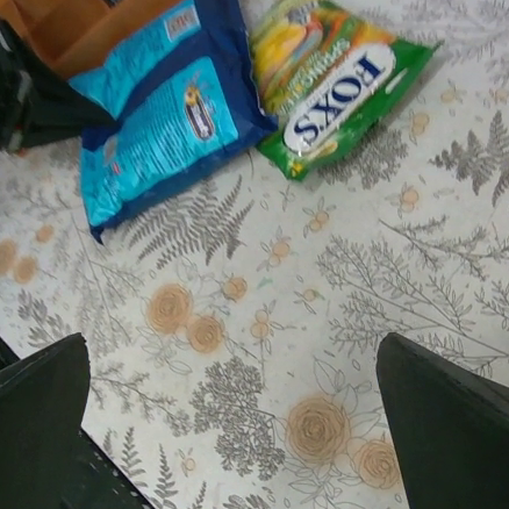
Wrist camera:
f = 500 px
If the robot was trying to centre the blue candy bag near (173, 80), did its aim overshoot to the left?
no
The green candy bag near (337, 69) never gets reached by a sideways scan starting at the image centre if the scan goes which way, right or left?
left
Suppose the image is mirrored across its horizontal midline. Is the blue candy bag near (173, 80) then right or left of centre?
left
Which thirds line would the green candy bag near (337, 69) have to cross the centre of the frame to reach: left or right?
left
